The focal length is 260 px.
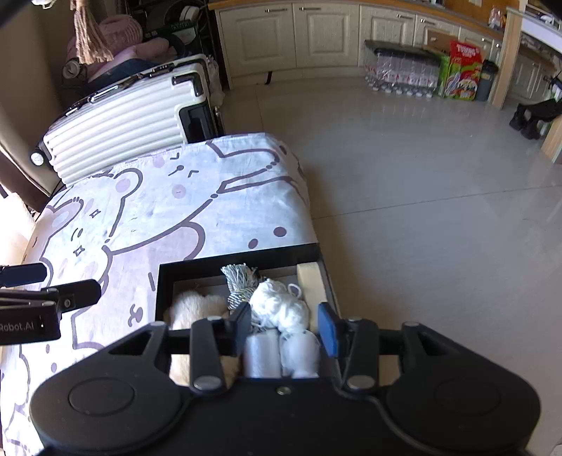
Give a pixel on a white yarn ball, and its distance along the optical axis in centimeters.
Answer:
(278, 305), 26.6 centimeters

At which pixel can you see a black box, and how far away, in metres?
[239, 258], 0.306 metres

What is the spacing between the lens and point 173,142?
21.92 inches

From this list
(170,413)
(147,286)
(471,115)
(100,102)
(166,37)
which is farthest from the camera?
(471,115)

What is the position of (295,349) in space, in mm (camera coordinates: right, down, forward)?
(9, 109, 252)

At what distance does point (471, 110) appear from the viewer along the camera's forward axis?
3.364 feet

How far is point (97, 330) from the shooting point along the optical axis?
12.21 inches

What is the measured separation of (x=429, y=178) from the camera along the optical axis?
702 millimetres

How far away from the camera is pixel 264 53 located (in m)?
1.065

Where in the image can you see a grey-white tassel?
[239,281]

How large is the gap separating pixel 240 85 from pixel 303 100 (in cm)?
41.1

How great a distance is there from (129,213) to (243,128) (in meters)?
0.627

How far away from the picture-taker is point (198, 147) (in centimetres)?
54.1

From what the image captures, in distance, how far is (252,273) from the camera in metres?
0.310

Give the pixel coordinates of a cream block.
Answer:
(307, 281)

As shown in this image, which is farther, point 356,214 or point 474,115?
point 474,115

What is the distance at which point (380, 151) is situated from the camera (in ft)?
2.581

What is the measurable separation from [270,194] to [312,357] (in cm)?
28.5

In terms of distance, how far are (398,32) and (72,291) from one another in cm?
164.9

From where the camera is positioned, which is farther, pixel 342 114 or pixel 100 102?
pixel 342 114

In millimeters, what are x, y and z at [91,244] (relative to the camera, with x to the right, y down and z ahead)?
(-386, 4, 412)
